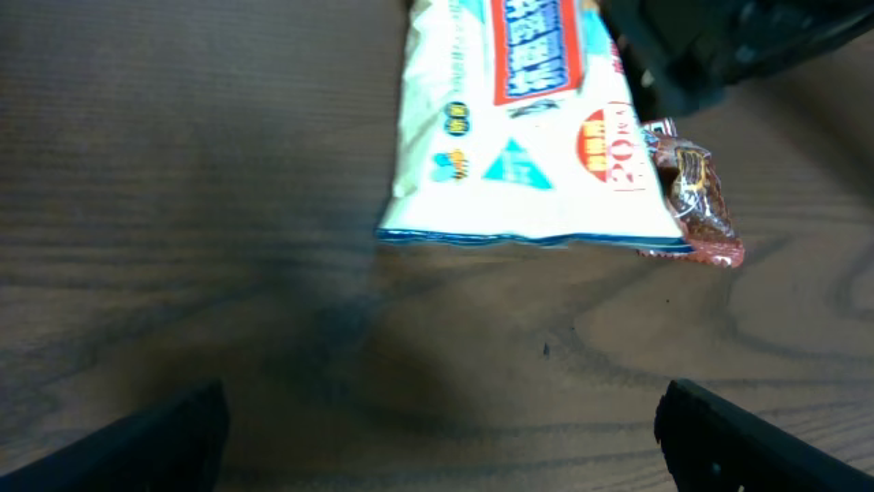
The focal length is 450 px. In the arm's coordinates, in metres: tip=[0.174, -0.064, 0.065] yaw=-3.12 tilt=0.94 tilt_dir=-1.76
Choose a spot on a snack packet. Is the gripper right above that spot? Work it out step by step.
Snack packet: at (526, 170)
Going straight down, the gripper lands at: (379, 428)
Error right in the image ≈ 0.050 m
Error up in the image ≈ 0.101 m
Image right, in the arm's axes = (cos(yaw), sin(yaw)) = (cos(-3.12), sin(-3.12)) = (-1.000, -0.022)
Image up, in the arm's axes = (-sin(yaw), cos(yaw)) = (0.022, -1.000)
Move = error right · image right + error up · image up = 0.050 · (-1.000, -0.022) + 0.101 · (0.022, -1.000) = (-0.048, -0.102) m
Goal = tip + move = (0.174, -0.064) + (-0.048, -0.102) = (0.126, -0.166) m
Distance to move = √((-0.048)² + (-0.102)²) = 0.113 m
Lined up (within 0.02 m)? 0.113 ≥ 0.02, so no
